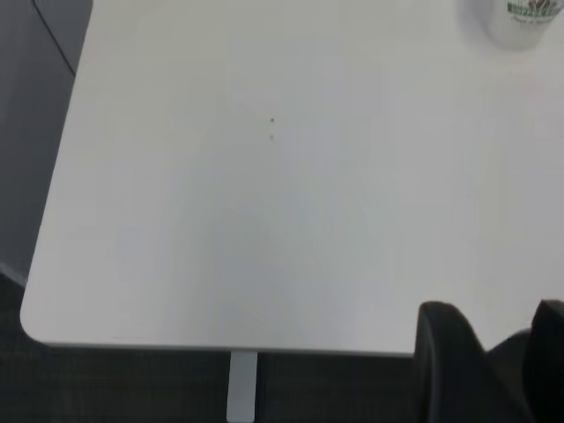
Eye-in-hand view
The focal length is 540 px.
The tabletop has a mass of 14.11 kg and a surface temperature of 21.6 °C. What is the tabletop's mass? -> 14.11 kg
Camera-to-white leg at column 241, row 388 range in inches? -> 49.0 inches
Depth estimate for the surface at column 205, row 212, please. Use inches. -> 20.5 inches
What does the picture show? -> A mostly empty white tabletop seen from above, with part of a white container with green markings at the top right and black gripper fingers at the bottom right.
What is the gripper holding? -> The gripper doesn't appear to be holding anything.
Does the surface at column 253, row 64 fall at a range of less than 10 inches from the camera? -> no
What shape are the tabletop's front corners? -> Rounded
